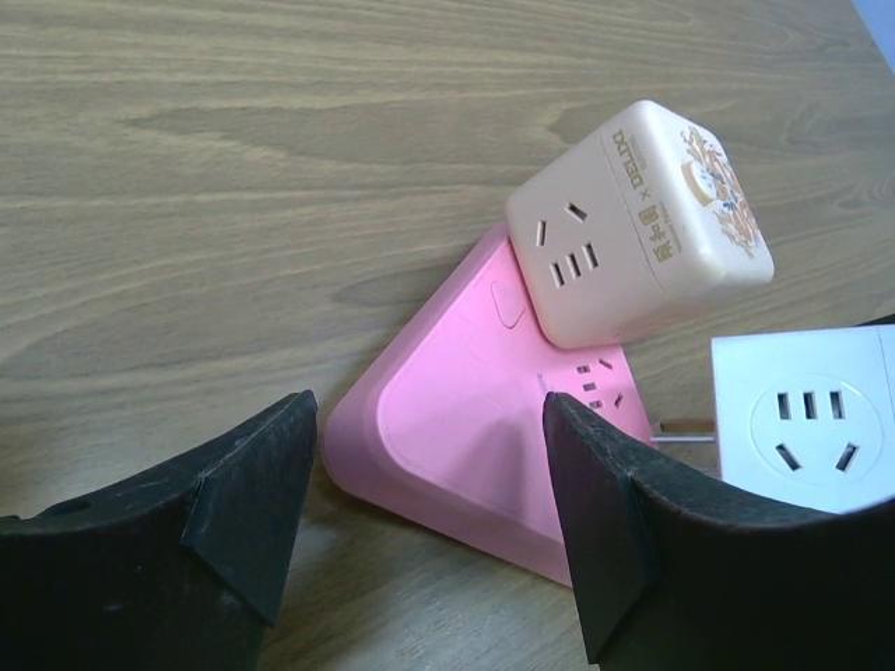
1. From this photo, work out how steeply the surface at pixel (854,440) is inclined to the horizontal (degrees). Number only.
52
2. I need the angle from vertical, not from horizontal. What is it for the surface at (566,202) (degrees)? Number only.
12
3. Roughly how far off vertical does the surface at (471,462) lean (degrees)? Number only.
80
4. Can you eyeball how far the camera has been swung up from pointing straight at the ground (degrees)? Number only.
34
